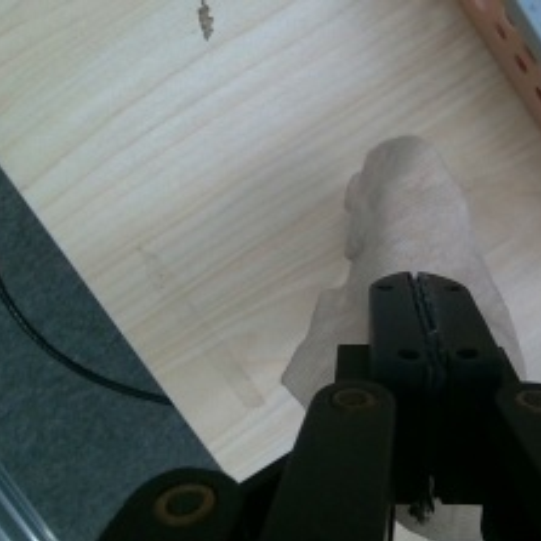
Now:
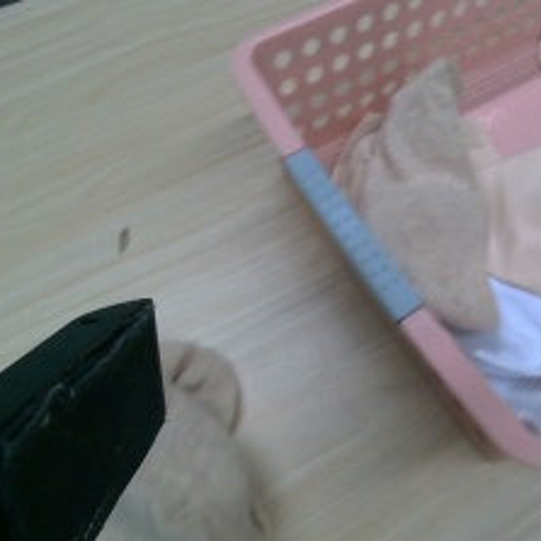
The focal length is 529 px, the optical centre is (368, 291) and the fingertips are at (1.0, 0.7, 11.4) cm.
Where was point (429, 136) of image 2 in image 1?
out of view
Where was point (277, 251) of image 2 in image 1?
[400, 27]
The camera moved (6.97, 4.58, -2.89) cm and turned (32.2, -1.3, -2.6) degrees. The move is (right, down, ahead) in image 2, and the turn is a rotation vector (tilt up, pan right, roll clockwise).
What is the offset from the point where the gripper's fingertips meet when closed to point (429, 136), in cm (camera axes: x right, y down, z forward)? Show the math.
Match in image 1: out of view, so can't triangulate
Depth ~ 25.8 cm
Right of the camera = (x - centre x) * depth / focal length = (429 - 368) * 25.8 / 529 = 3.0 cm
Down from the camera = (y - centre y) * depth / focal length = (136 - 291) * 25.8 / 529 = -7.6 cm
From the fingertips = (right, down, depth) - fingertips = (3.0, -7.6, 25.8) - (1.0, 0.7, 11.4) = (2.0, -8.3, 14.4) cm
Between the fingers? no
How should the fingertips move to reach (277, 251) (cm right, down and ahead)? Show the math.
Match in image 1: (400, 27)
Lens distortion: small
Corrected for the turn = (400, 27) rotated by (-32.2, 1.3, 2.6) degrees = (413, 345)
Parallax in x = 413 - 277 = 136 px
Pixels from centre = 413 - 368 = 45 px
Depth = (focal length * move right - pixels from centre * move ahead) / parallax = (529 * 6.97 - 45 * (-2.89)) / 136 = (3687.13 - (-130.05)) / 136 = 3817.18 / 136 = 28.1 cm
Right of the camera = (x - centre x) * depth / focal length = (277 - 368) * 28.1 / 529 = -4.8 cm
Down from the camera = (y - centre y) * depth / focal length = (251 - 291) * 28.1 / 529 = -2.1 cm
From the fingertips = (right, down, depth) - fingertips = (-4.8, -2.1, 28.1) - (1.0, 0.7, 11.4) = (-5.8, -2.8, 16.7) cm
Between the fingers? no
